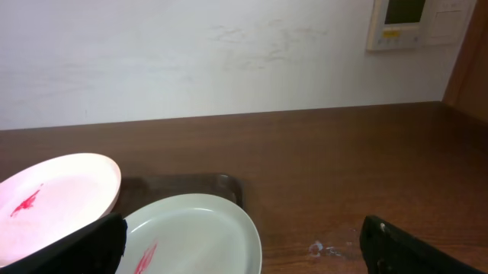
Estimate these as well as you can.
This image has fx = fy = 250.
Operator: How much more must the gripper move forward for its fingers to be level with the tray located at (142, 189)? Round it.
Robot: 24 centimeters.
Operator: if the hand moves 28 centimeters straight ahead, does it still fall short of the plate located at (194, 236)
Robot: no
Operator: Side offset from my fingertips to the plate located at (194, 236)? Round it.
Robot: Best guess: 6 centimeters left.
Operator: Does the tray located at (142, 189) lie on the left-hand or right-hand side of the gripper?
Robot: Confirmed: left.
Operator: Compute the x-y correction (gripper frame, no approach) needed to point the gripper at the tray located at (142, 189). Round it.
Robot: It's 15 centimeters left and 16 centimeters down.
